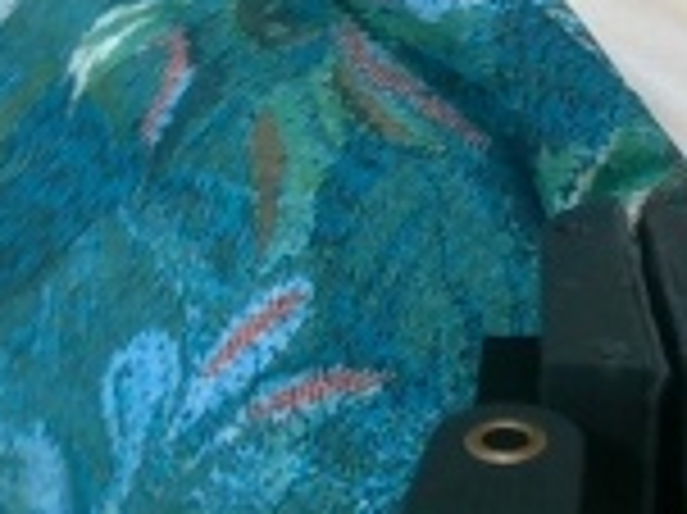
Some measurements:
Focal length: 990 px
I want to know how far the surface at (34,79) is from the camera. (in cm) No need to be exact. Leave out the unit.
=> 12
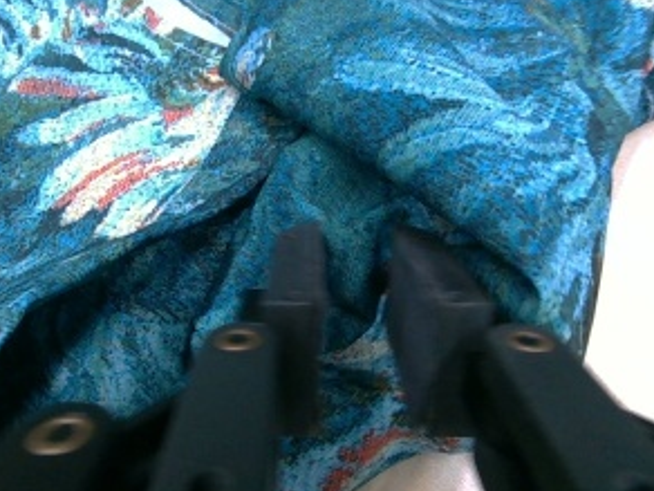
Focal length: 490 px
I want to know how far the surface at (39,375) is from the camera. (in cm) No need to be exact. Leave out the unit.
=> 10
